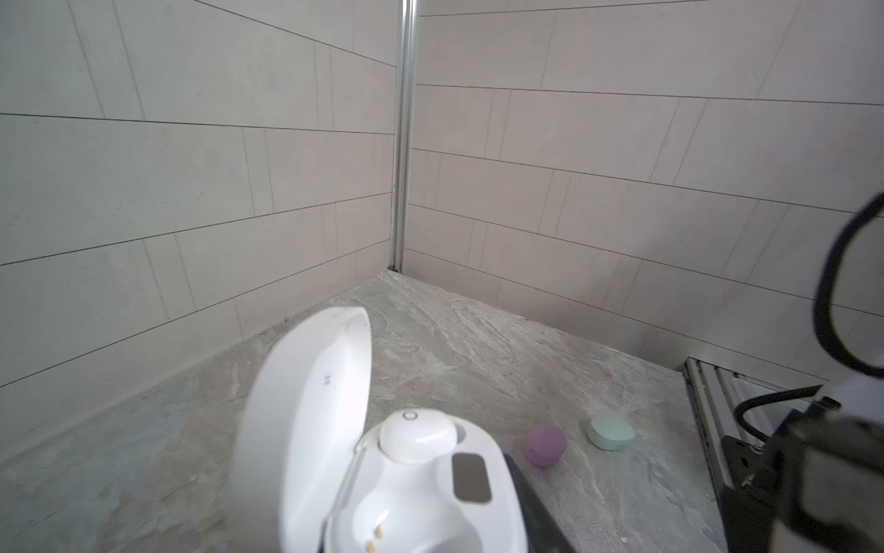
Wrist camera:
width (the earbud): 0.021 metres.
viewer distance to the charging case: 0.070 metres.
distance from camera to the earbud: 0.083 metres.
